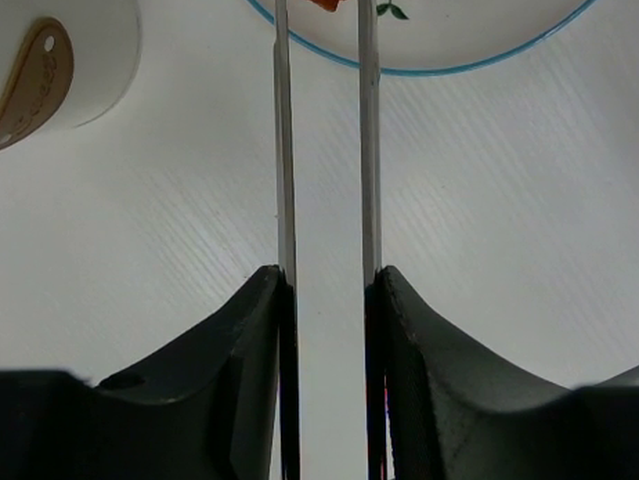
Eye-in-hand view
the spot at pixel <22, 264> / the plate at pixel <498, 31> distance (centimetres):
29
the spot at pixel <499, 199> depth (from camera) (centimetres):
28
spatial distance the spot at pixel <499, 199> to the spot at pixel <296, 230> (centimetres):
11
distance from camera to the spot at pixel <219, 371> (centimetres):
8
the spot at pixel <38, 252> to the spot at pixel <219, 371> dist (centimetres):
28
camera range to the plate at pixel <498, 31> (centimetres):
24
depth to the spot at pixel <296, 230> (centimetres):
29
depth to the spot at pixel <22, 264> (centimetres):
32
